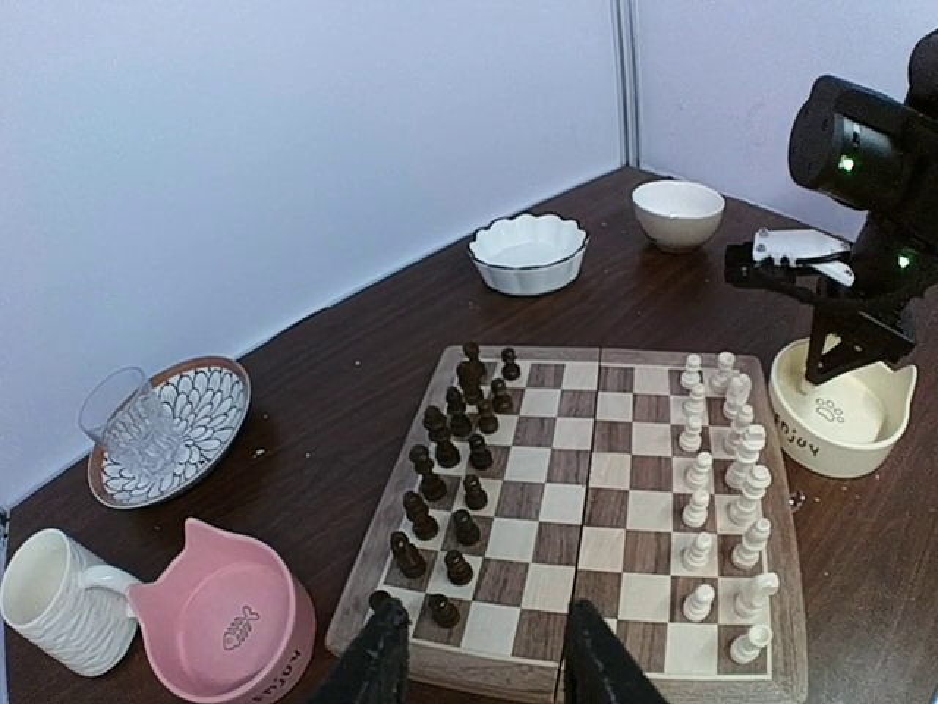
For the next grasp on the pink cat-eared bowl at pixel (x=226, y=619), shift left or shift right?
Left.
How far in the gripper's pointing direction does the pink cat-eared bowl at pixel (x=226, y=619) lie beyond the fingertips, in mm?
Roughly 127 mm.
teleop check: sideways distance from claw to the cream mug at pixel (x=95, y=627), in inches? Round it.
Left 11 in.
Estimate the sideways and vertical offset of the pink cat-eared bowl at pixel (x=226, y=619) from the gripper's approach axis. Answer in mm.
Left 188 mm, down 201 mm.
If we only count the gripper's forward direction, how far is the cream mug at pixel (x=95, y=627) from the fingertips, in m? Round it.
Roughly 0.09 m.
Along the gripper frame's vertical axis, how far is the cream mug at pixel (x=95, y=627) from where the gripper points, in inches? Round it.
Down 8 in.
